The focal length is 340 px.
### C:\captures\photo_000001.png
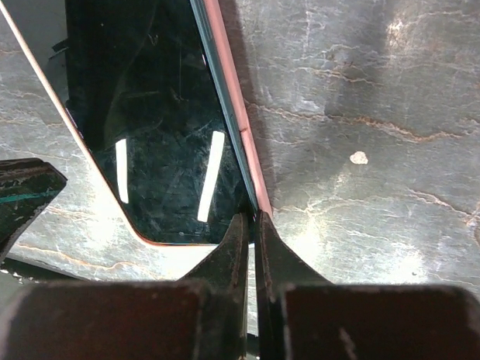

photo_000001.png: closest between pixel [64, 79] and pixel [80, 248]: pixel [64, 79]
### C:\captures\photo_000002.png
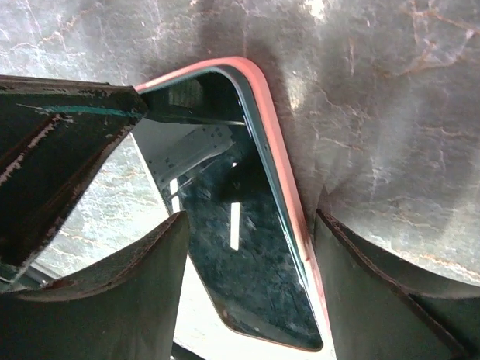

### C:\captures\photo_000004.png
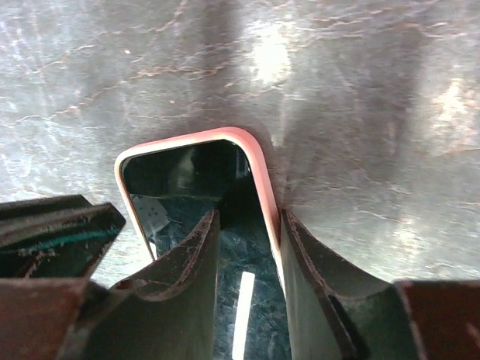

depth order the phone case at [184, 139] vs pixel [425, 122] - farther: phone case at [184, 139]
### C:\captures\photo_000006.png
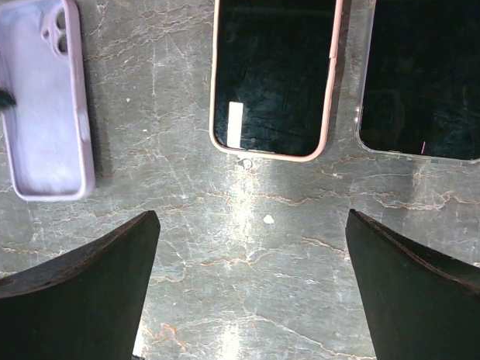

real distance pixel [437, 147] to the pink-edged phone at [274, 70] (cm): 10
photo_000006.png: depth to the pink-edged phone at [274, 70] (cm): 20
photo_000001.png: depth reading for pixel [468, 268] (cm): 15
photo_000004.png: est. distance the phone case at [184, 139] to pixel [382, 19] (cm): 9
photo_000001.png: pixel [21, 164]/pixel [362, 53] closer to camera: pixel [362, 53]
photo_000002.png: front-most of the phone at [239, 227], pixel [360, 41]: pixel [360, 41]
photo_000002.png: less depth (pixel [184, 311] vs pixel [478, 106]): pixel [478, 106]
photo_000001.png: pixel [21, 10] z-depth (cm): 13
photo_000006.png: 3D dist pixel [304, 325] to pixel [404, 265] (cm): 17
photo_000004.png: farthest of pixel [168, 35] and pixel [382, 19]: pixel [168, 35]
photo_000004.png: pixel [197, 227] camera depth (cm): 12
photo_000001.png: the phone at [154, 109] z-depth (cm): 14
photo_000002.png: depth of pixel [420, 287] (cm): 7
